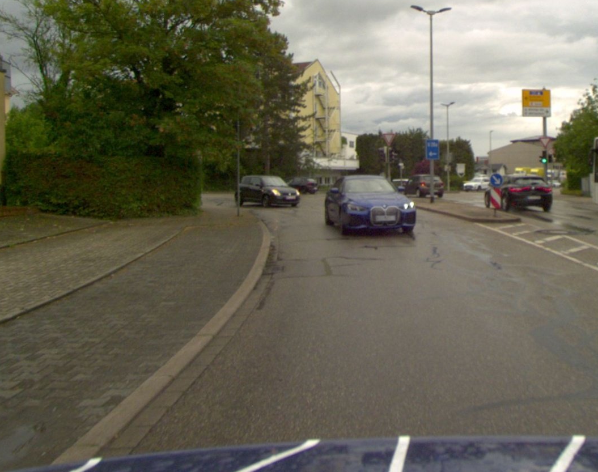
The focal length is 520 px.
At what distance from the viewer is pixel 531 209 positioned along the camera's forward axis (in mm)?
20189

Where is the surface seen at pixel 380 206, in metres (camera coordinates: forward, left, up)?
(12.18, -2.03, 0.71)

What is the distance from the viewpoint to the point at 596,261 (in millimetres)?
8200

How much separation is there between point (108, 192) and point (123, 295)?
8.89 meters

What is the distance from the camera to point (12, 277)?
906cm

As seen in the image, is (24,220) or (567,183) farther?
(567,183)

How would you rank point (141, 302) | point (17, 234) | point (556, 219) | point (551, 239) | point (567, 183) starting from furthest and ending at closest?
point (567, 183), point (556, 219), point (17, 234), point (551, 239), point (141, 302)

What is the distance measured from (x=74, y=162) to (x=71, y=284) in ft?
28.2

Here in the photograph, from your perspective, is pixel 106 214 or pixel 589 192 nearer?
pixel 106 214

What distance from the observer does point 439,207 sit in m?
21.1

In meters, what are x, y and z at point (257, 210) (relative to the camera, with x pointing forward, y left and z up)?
(23.45, 1.50, 1.18)

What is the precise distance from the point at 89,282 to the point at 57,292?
61 cm

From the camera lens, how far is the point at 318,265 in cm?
957

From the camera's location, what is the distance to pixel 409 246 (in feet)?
37.0

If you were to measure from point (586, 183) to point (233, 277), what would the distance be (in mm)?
26853

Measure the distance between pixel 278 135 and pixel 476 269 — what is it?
44161 mm

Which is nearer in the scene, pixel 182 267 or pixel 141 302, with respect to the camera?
pixel 141 302

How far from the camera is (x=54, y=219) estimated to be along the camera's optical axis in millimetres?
16496

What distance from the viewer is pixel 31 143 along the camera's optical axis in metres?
21.4

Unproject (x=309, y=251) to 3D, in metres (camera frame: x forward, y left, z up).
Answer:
(11.34, -0.36, -0.29)

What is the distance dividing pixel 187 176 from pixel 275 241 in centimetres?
555

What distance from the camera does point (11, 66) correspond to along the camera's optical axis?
2344cm

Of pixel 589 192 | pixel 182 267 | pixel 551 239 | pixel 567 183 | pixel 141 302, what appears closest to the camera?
pixel 141 302
